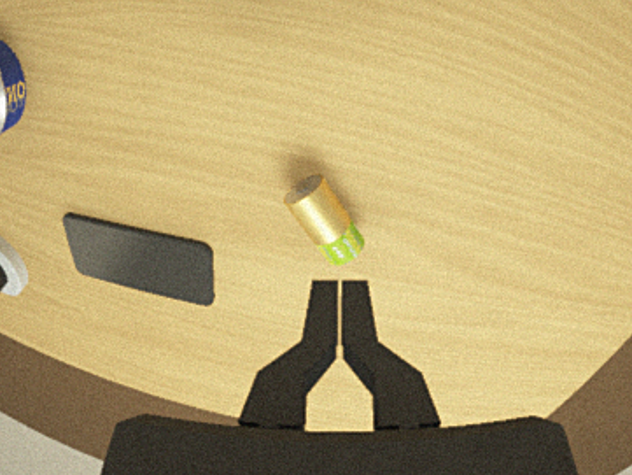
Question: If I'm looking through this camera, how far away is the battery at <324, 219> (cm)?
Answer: Approximately 26.0 centimeters.

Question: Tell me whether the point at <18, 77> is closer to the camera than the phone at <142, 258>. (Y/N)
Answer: Y.

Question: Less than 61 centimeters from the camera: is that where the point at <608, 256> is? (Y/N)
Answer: Y.

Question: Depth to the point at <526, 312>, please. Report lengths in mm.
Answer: Approximately 344 millimeters.

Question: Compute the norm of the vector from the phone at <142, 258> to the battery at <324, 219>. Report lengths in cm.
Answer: Approximately 18.5 centimeters.

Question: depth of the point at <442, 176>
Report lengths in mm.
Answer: Approximately 266 millimeters.

